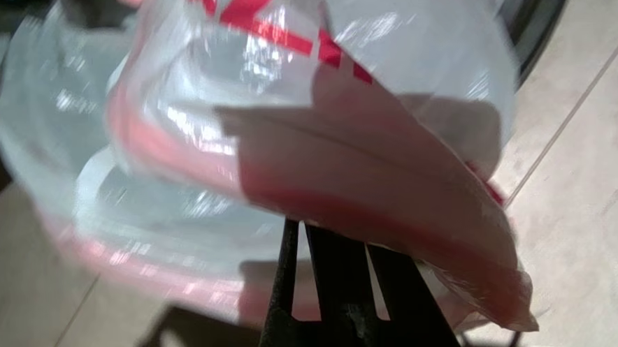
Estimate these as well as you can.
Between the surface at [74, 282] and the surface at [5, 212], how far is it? Estimated: 0.130m.
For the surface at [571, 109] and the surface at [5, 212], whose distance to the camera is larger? Probably the surface at [5, 212].
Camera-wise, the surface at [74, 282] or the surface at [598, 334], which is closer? the surface at [598, 334]
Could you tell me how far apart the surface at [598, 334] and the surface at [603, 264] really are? Looks like 0.059m.
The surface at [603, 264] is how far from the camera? That's 0.386m.
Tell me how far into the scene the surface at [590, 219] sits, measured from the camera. Looks like 0.392m.
